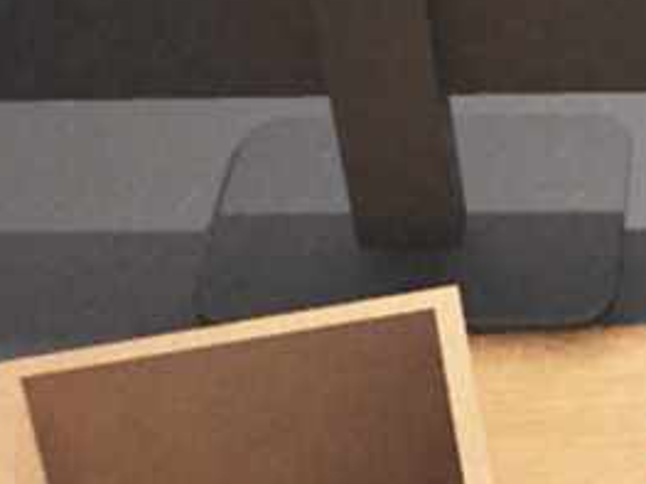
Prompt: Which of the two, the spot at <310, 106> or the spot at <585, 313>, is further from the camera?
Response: It's the spot at <310, 106>.

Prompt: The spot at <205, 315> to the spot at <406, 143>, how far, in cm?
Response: approx 13.7cm

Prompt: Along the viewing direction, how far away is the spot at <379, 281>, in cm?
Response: That's 112.6cm.

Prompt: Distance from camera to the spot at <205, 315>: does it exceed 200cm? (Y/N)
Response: N

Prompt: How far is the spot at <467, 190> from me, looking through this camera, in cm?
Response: The spot at <467, 190> sits about 117.1cm away.

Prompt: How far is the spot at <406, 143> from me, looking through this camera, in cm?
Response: 109.6cm from the camera.

